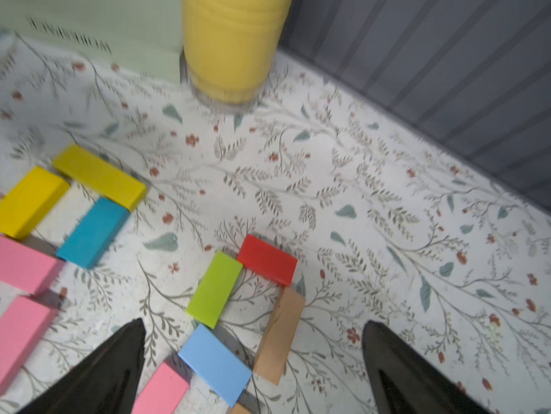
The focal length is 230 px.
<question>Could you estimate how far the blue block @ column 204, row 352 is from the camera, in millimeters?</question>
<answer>198 millimeters or so.</answer>
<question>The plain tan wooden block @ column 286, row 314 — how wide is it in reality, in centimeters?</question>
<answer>I'd estimate 2.8 centimeters.</answer>
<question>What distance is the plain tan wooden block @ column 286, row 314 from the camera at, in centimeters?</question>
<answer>22.5 centimeters, roughly.</answer>
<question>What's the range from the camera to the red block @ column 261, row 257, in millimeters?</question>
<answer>About 240 millimeters from the camera.</answer>
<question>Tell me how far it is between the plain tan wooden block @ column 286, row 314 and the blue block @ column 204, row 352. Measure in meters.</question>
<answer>Best guess: 0.081 meters.</answer>
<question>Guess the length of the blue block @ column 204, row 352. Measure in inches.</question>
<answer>2.4 inches.</answer>
